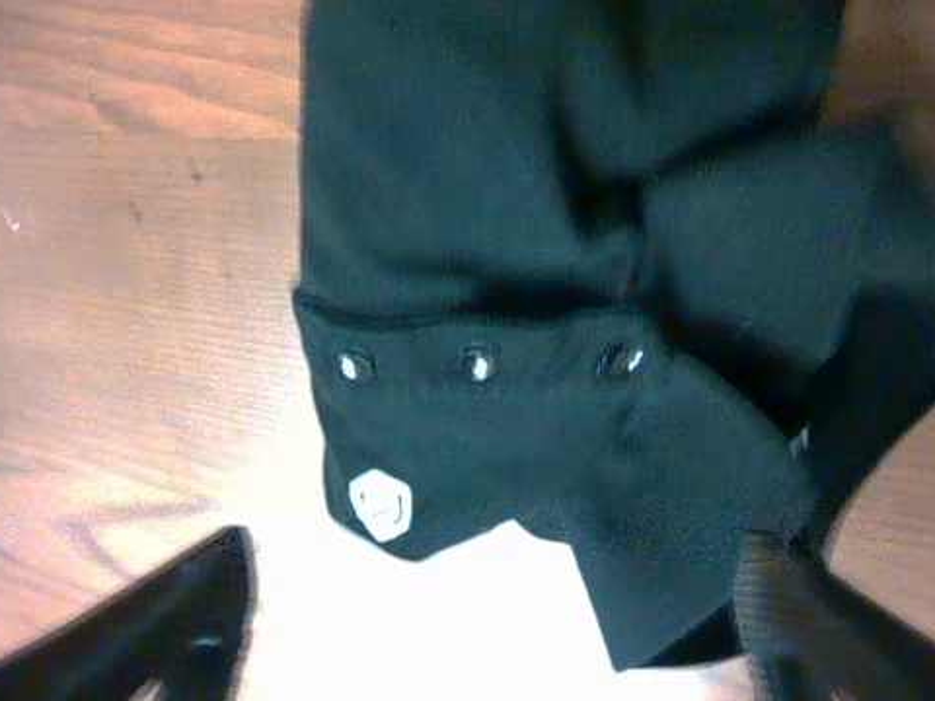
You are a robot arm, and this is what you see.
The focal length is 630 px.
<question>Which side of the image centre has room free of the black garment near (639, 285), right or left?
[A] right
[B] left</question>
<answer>B</answer>
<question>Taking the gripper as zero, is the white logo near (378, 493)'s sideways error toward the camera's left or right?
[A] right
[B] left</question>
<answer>B</answer>
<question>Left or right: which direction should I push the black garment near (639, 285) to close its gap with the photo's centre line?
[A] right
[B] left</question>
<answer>B</answer>
